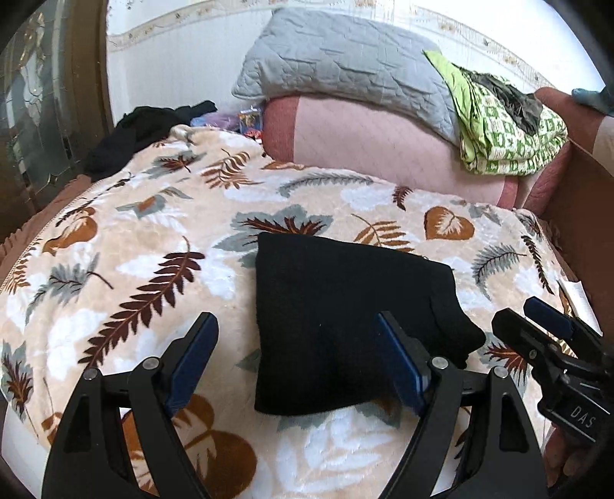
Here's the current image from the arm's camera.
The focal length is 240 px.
Report the depth value at the surface at (339, 130). 20.3 inches.
Distance from the surface at (453, 161) to the surface at (179, 301)? 25.8 inches.
At what distance from the camera does the surface at (221, 291) appear? 9.8 inches.
